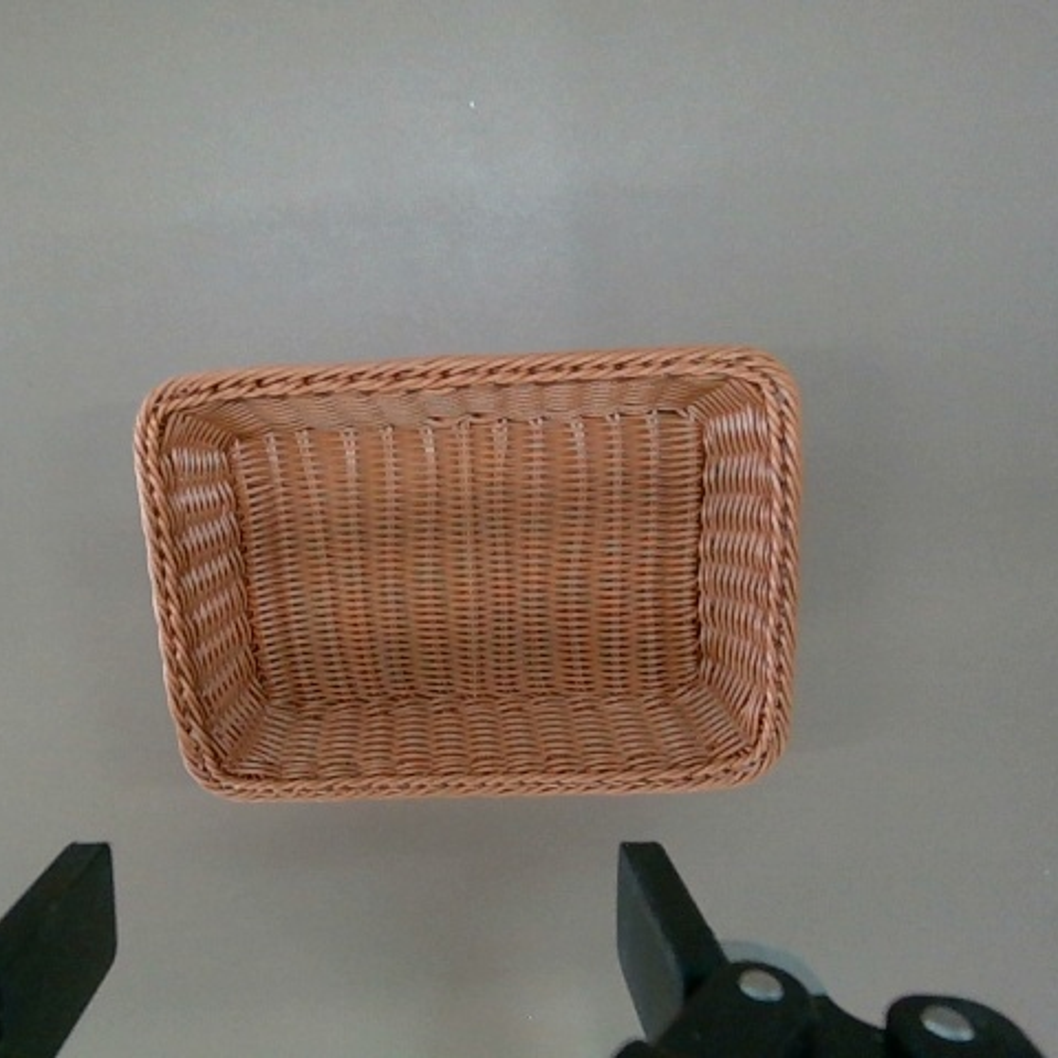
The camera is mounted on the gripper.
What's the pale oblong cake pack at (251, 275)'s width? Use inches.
I don't see any pale oblong cake pack in this image.
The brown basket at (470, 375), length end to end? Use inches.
13.4 inches end to end.
